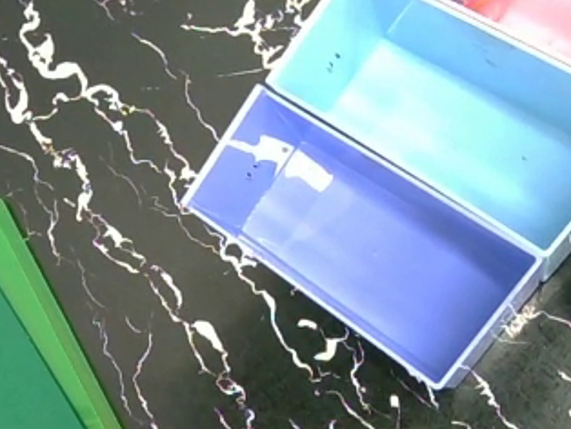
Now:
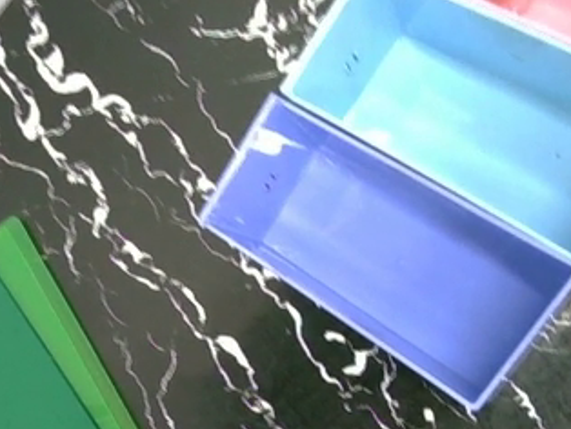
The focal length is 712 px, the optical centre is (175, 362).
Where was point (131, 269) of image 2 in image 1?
[112, 253]
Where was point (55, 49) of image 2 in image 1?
[46, 37]
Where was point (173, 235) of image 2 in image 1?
[154, 221]
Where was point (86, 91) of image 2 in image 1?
[75, 79]
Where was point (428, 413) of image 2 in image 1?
[394, 399]
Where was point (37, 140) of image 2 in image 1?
[24, 125]
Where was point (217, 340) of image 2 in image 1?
[193, 324]
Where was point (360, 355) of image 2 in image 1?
[331, 342]
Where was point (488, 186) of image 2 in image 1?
[458, 184]
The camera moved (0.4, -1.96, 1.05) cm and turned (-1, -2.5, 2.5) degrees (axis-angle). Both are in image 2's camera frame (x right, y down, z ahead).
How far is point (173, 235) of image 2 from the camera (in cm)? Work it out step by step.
Same point in image 1: (154, 221)
Lens distortion: small
With the camera's turn undone = (154, 221) rotated by (1, 2.5, -2.5) degrees = (179, 208)
Parallax in y = 208 - 235 = -27 px
Pixels from centre = 208 - 362 = -154 px
Depth = (focal length · move down - pixels from centre · move ahead) / parallax = (712 · (-1.96) - (-154) · 1.05) / (-27) = (-1395.52 - (-161.7)) / (-27) = -1233.82 / (-27) = 45.7 cm
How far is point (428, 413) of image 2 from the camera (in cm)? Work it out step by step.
Same point in image 1: (394, 399)
Lens distortion: small
With the camera's turn undone = (394, 399) rotated by (1, 2.5, -2.5) degrees = (429, 377)
Parallax in y = 377 - 413 = -36 px
Pixels from centre = 377 - 362 = 15 px
Depth = (focal length · move down - pixels from centre · move ahead) / parallax = (712 · (-1.96) - 15 · 1.05) / (-36) = (-1395.52 - 15.75) / (-36) = -1411.27 / (-36) = 39.2 cm
